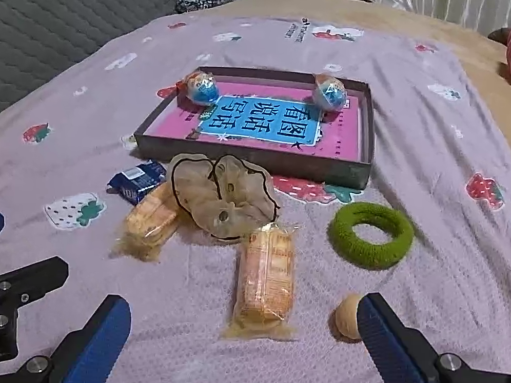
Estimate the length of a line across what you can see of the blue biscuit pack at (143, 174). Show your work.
True span ≈ 5.9 cm
Edge pixels: (119, 195), (157, 162)
Span in pixels = √((157 - 119)² + (195 - 162)²) = 50 px
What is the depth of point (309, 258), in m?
0.27
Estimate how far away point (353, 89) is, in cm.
48.0
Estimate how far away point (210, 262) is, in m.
0.27
